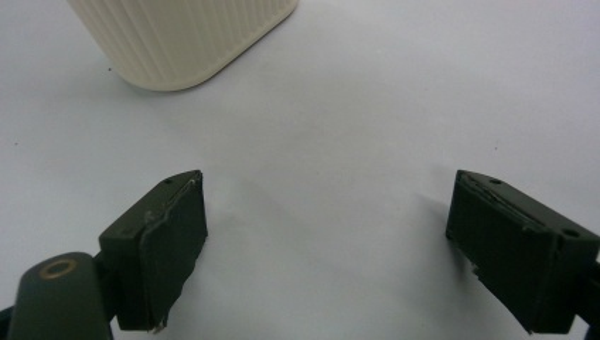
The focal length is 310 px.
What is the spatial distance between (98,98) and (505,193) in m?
0.15

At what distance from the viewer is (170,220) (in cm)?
7.0

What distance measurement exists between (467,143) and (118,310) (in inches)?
4.88

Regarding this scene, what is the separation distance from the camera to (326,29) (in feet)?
0.48

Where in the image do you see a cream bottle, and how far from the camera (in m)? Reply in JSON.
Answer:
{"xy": [184, 36], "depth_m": 0.112}

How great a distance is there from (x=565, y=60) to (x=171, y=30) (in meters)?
0.17

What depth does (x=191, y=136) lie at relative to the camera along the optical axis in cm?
11.9

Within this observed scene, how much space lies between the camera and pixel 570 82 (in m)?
0.13

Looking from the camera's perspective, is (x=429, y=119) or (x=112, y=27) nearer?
(x=112, y=27)

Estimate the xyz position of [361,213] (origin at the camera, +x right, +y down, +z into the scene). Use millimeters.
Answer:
(22, 15, 107)

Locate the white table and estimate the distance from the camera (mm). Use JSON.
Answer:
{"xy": [368, 106], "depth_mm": 126}

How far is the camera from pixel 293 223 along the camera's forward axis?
0.344ft

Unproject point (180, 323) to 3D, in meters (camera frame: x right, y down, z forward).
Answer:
(-0.035, 0.046, 0.091)

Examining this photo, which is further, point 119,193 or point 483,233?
point 119,193

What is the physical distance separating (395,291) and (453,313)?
18 mm

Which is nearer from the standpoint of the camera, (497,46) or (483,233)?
(483,233)

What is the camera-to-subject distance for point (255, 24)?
13.5 centimetres

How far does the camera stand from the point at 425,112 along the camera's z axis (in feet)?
0.41

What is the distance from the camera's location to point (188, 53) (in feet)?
0.39
